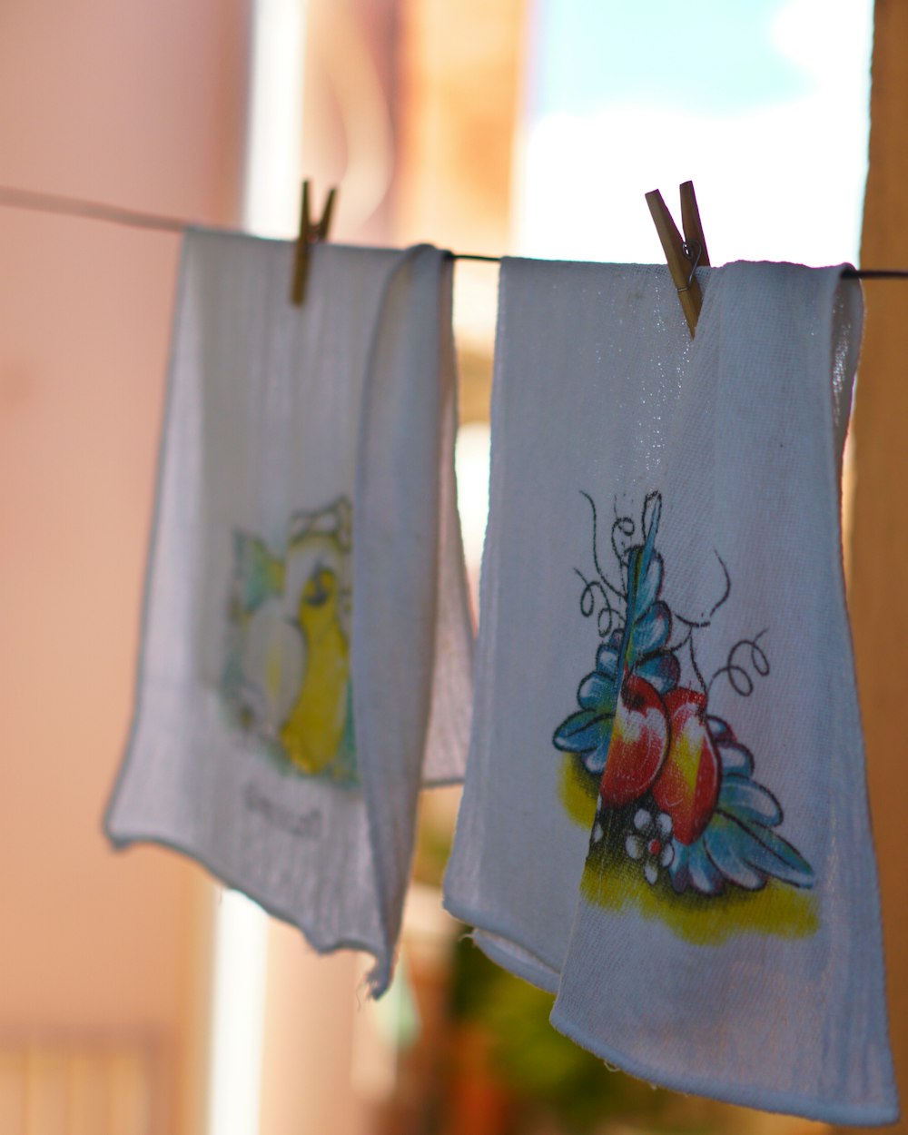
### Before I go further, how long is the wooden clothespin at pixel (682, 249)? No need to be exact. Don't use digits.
seven centimetres

